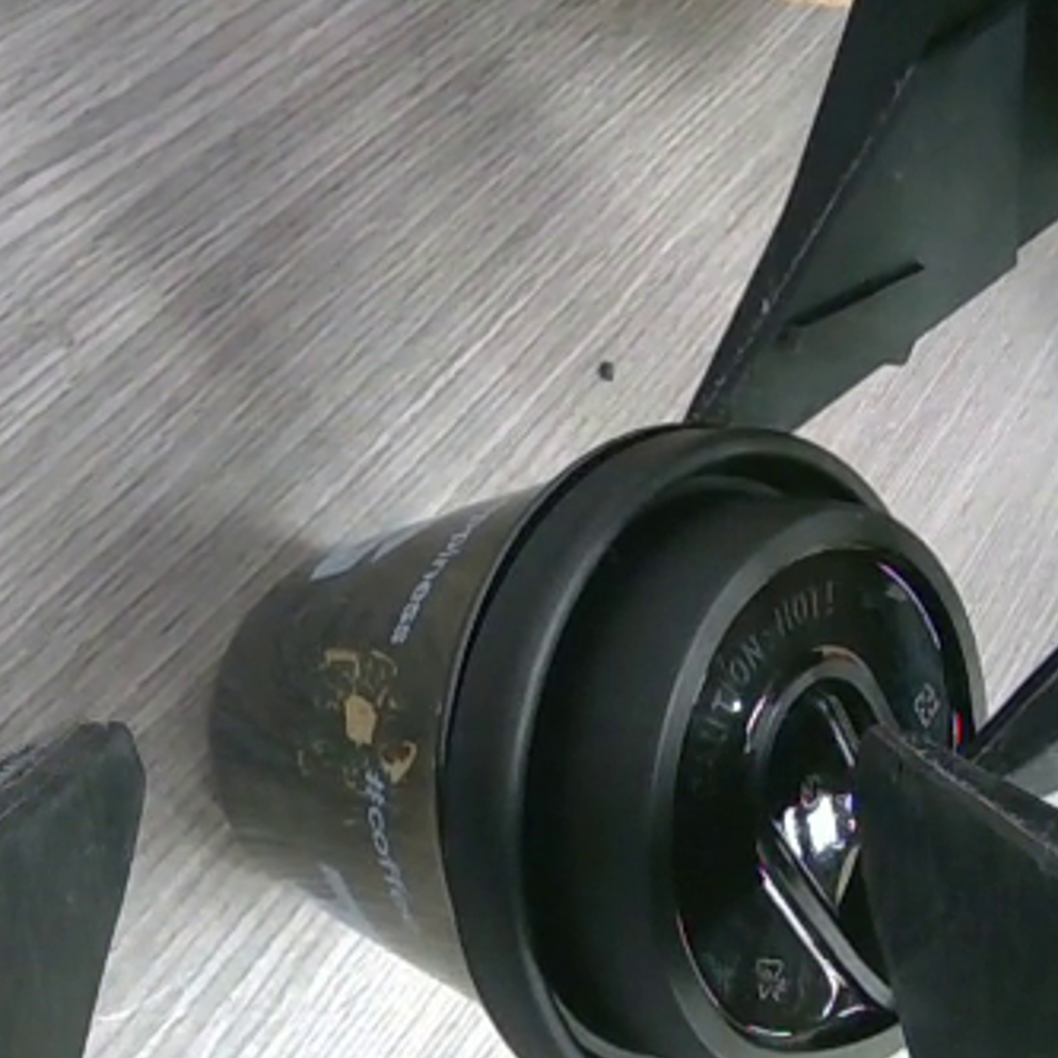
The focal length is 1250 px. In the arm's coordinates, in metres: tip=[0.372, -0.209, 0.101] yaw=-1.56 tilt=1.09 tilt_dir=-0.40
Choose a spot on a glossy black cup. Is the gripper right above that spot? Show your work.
Glossy black cup: at (535, 732)
Spot straight below the gripper: (492, 750)
Offset right in the picture ≈ -0.005 m (as if seen from straight overhead; perspective puts the point's pixel right of the landing spot)
Offset up in the picture ≈ 0.002 m
Picture right, in the arm's axes = (cos(yaw), sin(yaw)) = (cos(-1.56), sin(-1.56)) = (0.011, -1.000)
Picture up, in the arm's axes = (-sin(yaw), cos(yaw)) = (1.000, 0.011)
Move = offset right × picture right + offset up × picture up = -0.005 × (0.011, -1.000) + 0.002 × (1.000, 0.011) = (0.002, 0.005) m
New position = tip + move = (0.372, -0.209) + (0.002, 0.005) = (0.374, -0.204) m
Length of the move = √(0.002² + 0.005²) = 0.005 m
Lined up (within 0.02 m)? 0.005 < 0.02, so yes
